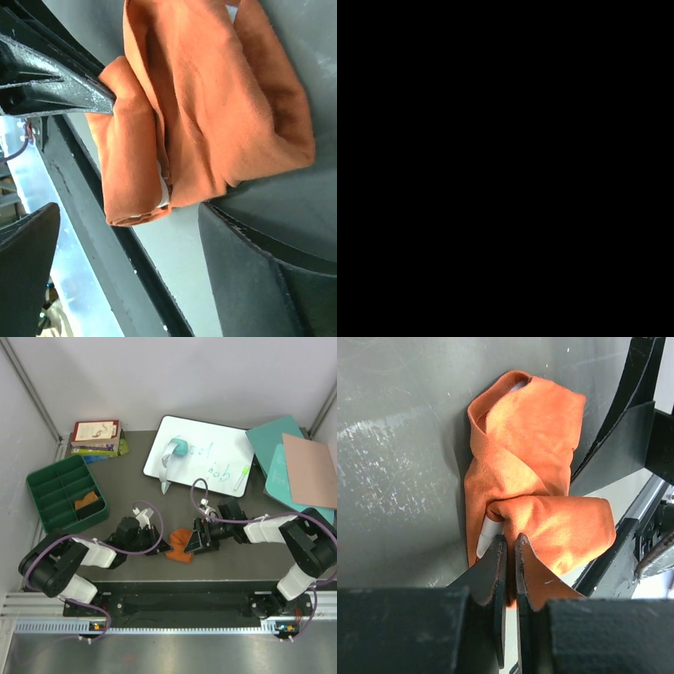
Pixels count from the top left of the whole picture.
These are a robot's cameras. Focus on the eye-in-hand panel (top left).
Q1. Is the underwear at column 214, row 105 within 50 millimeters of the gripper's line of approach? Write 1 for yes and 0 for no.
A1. 0

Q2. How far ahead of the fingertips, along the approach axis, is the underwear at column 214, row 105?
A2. 0.9 centimeters

